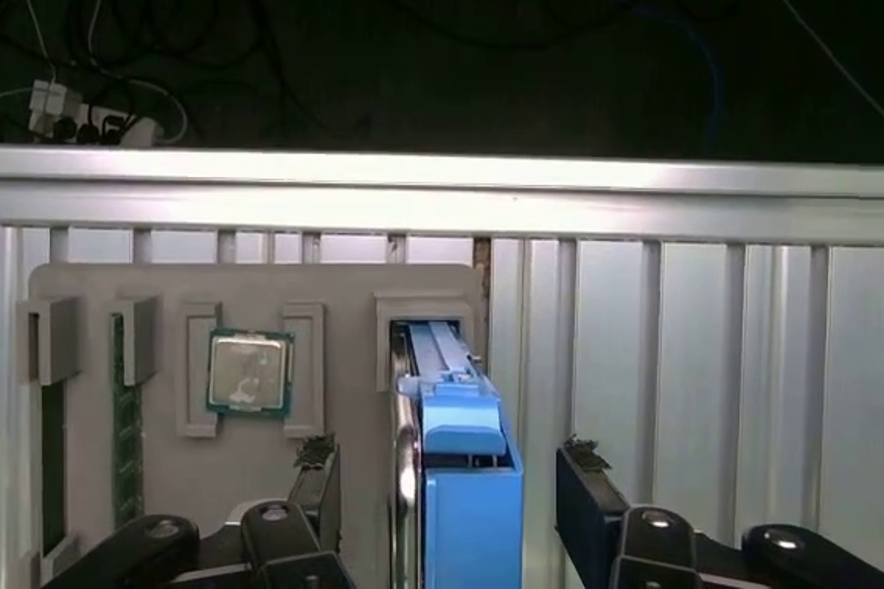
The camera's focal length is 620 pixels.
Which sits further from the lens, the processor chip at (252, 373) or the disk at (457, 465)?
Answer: The processor chip
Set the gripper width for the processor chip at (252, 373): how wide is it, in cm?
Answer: 3.5 centimeters
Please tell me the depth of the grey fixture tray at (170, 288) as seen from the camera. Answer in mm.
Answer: 277 millimeters
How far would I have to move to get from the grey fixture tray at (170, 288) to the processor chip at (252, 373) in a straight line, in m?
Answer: 0.054 meters
